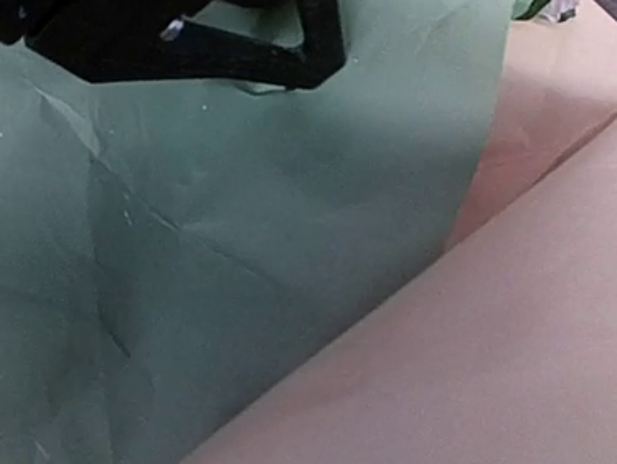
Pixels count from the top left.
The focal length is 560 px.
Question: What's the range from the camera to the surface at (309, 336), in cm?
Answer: 14.7 cm

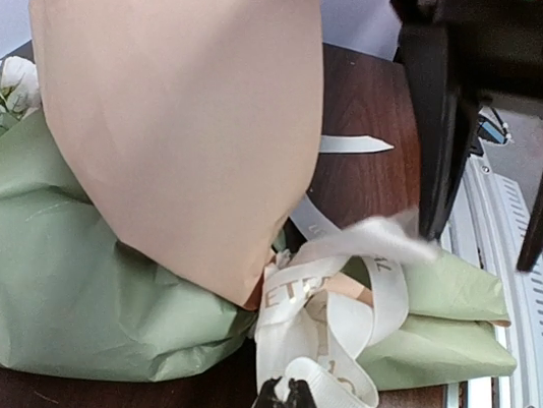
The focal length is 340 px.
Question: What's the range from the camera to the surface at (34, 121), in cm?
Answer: 18.0 cm

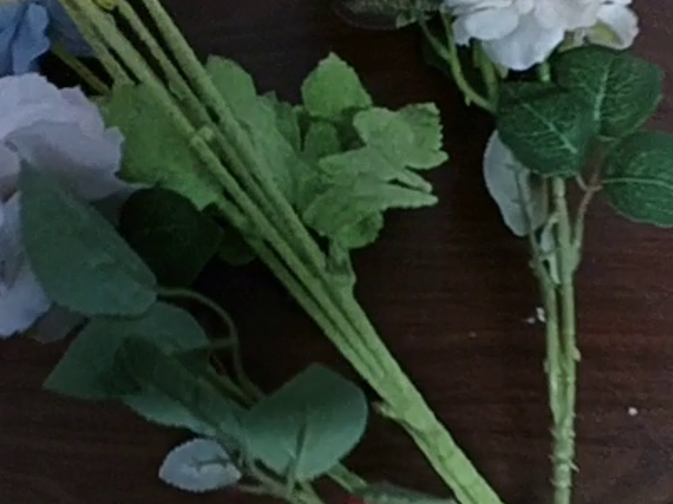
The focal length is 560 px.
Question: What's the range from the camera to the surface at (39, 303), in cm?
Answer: 12.7 cm

